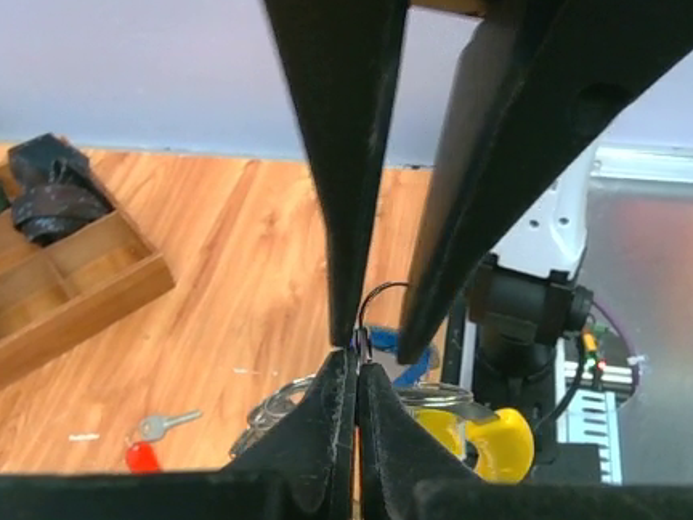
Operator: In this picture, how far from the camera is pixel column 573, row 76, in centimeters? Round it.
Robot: 8
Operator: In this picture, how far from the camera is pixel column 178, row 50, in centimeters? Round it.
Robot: 75
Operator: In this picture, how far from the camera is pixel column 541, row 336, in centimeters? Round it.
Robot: 44
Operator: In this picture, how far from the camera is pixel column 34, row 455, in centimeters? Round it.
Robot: 52
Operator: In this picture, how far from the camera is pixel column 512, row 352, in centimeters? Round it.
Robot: 50
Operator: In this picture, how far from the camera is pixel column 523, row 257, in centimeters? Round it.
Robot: 41
